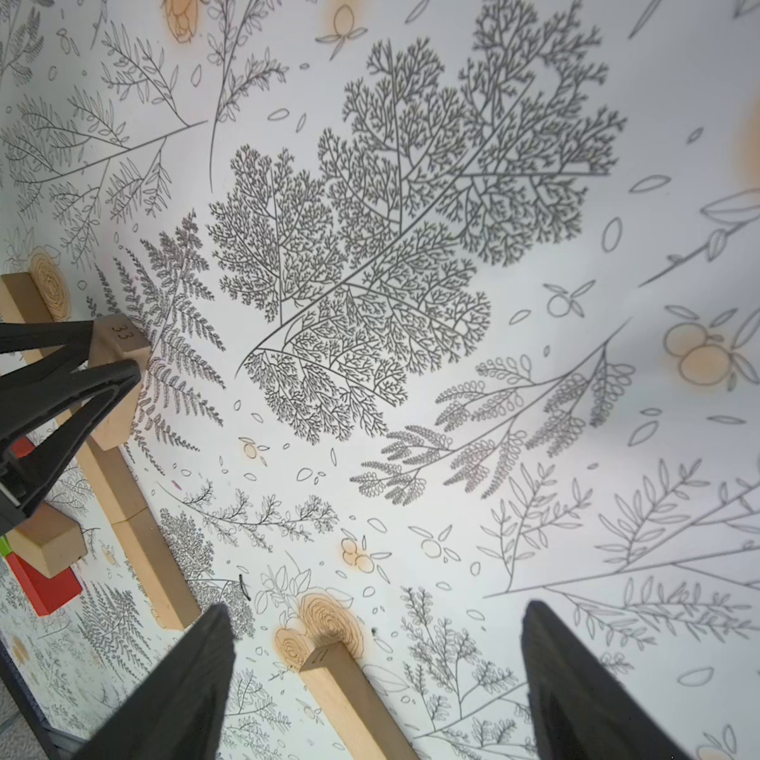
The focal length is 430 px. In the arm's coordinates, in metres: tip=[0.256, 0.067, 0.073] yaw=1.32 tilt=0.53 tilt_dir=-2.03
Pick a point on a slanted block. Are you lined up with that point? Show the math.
Slanted block: pixel (118, 341)
Going straight down, the gripper lands at: (469, 476)
Error right in the image ≈ -0.176 m
Error up in the image ≈ 0.024 m
Image right, in the arm's axes = (cos(yaw), sin(yaw)) = (cos(1.32), sin(1.32)) = (0.248, 0.969)
Image up, in the arm's axes = (-sin(yaw), cos(yaw)) = (-0.969, 0.248)
Move = error right * image right + error up * image up = -0.176 * (0.248, 0.969) + 0.024 * (-0.969, 0.248) = (-0.067, -0.165) m
Goal = tip + move = (0.256, 0.067) + (-0.067, -0.165) = (0.189, -0.098) m
Distance to move = sqrt((-0.067)^2 + (-0.165)^2) = 0.178 m
Lined up (within 0.02 m)? 0.178 >= 0.02, so no
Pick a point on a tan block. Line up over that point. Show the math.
Tan block: pixel (354, 710)
Going straight down, the gripper lands at: (469, 476)
Error right in the image ≈ -0.042 m
Error up in the image ≈ -0.127 m
Image right, in the arm's axes = (cos(yaw), sin(yaw)) = (cos(1.32), sin(1.32)) = (0.248, 0.969)
Image up, in the arm's axes = (-sin(yaw), cos(yaw)) = (-0.969, 0.248)
Move = error right * image right + error up * image up = -0.042 * (0.248, 0.969) + (-0.127) * (-0.969, 0.248) = (0.113, -0.072) m
Goal = tip + move = (0.256, 0.067) + (0.113, -0.072) = (0.369, -0.005) m
Distance to move = sqrt(0.113^2 + (-0.072)^2) = 0.134 m
Lined up before the move (within 0.02 m)? 0.134 >= 0.02, so no
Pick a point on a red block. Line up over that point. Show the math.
Red block: pixel (50, 592)
Going straight down, the gripper lands at: (469, 476)
Error right in the image ≈ -0.346 m
Error up in the image ≈ -0.206 m
Image right, in the arm's axes = (cos(yaw), sin(yaw)) = (cos(1.32), sin(1.32)) = (0.248, 0.969)
Image up, in the arm's axes = (-sin(yaw), cos(yaw)) = (-0.969, 0.248)
Move = error right * image right + error up * image up = -0.346 * (0.248, 0.969) + (-0.206) * (-0.969, 0.248) = (0.114, -0.386) m
Goal = tip + move = (0.256, 0.067) + (0.114, -0.386) = (0.370, -0.319) m
Distance to move = sqrt(0.114^2 + (-0.386)^2) = 0.402 m
Lined up before the move (within 0.02 m)? 0.402 >= 0.02, so no
